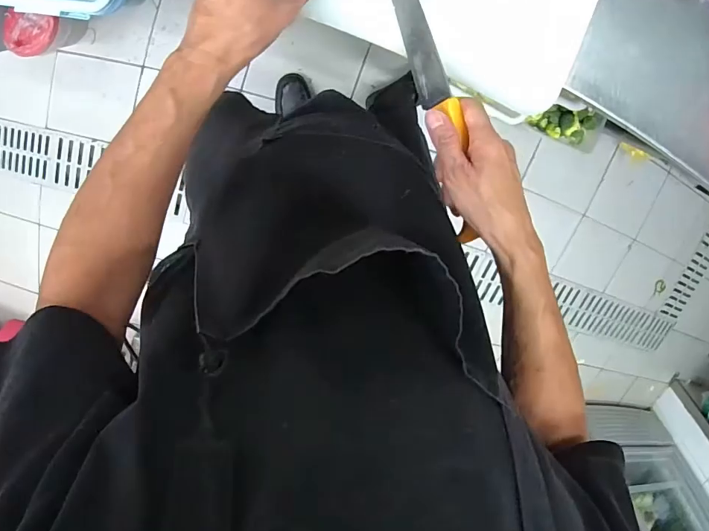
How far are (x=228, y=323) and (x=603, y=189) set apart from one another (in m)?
1.57

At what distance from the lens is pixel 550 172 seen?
54.82 inches

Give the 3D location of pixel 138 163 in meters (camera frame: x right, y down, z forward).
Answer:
(-0.154, -0.074, 0.296)

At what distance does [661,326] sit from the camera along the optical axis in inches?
74.29

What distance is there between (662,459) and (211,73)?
263.4 cm

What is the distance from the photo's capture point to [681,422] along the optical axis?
195.8 centimetres

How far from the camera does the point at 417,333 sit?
0.29 metres

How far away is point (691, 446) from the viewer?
184.4cm

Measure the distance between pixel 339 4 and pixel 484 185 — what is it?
0.21 m

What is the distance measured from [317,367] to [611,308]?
1.89 m

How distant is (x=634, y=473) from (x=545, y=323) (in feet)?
8.48

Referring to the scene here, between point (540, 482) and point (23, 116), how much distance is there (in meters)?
1.61

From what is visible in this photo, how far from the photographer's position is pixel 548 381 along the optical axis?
1.211ft

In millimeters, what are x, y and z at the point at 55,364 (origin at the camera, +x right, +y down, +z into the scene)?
(-181, 60, 230)

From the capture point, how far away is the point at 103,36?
1062 millimetres

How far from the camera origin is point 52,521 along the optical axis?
13.8 cm

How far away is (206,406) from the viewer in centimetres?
20.4

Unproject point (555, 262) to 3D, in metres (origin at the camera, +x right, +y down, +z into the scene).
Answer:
(0.762, -0.013, 1.618)
